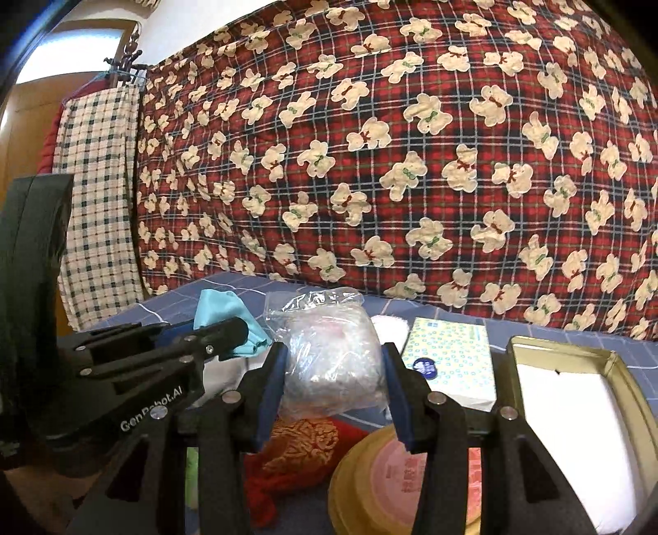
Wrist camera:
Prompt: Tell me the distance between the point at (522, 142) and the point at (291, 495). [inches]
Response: 20.0 inches

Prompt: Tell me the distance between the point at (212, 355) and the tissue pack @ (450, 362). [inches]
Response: 7.6 inches

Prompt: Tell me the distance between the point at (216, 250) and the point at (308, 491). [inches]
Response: 25.7 inches

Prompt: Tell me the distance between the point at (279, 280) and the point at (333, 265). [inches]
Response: 6.3 inches

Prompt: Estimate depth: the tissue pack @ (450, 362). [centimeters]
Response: 20.4 centimeters

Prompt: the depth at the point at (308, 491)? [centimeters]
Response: 13.1 centimeters

